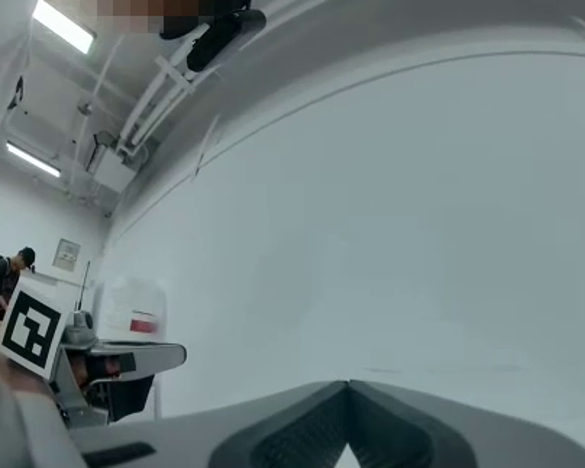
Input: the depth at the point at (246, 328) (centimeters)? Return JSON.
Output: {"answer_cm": 59.3}
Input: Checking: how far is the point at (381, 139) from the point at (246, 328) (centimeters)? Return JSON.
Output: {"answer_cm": 64.9}
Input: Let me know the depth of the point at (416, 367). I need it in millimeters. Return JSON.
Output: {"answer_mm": 299}
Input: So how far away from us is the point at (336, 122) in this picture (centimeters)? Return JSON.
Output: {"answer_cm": 71.2}
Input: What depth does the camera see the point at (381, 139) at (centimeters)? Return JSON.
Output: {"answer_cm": 56.5}
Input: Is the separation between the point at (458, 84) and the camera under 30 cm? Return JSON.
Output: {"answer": false}
